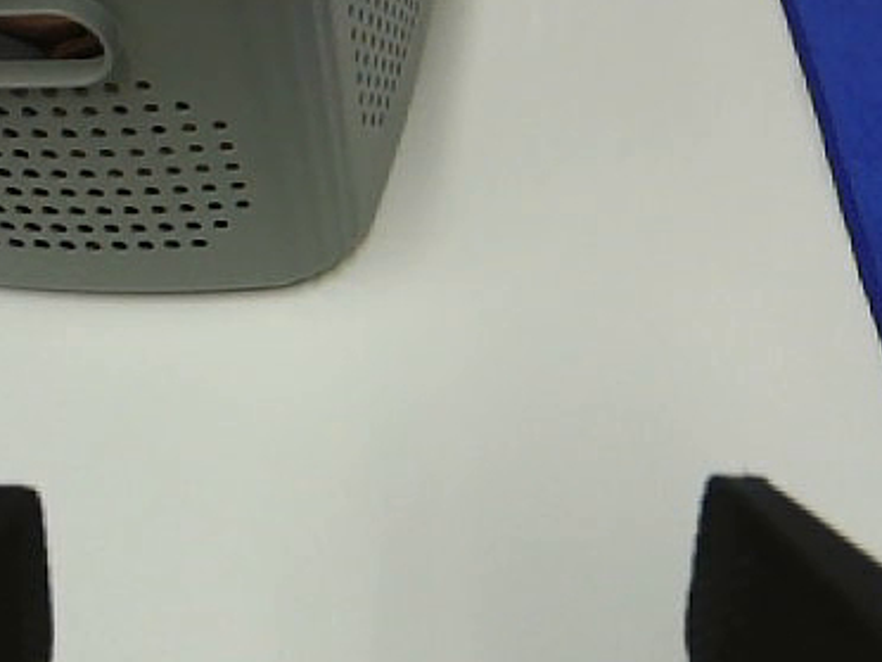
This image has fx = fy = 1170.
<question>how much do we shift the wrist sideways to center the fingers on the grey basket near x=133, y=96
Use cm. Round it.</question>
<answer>Left: 7cm</answer>
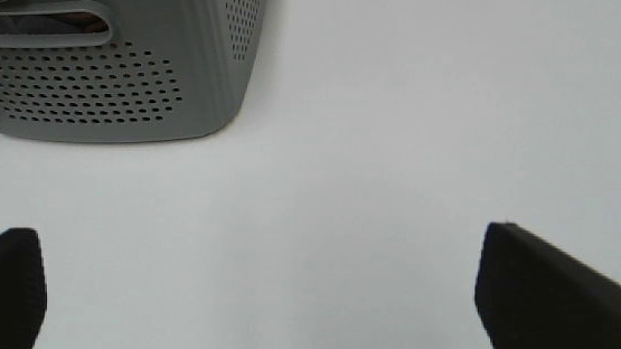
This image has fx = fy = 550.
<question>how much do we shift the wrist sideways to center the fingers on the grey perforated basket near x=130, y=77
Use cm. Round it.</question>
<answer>Left: 9cm</answer>
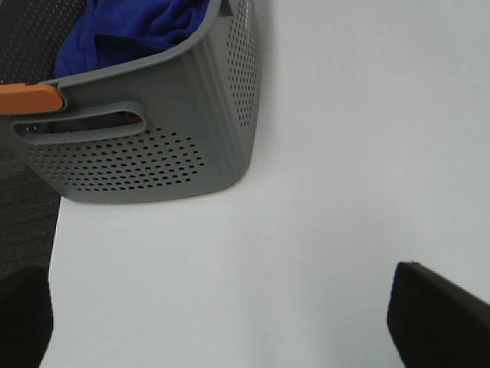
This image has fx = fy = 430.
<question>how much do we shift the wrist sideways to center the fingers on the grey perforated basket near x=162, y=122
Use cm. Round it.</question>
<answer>Left: 5cm</answer>
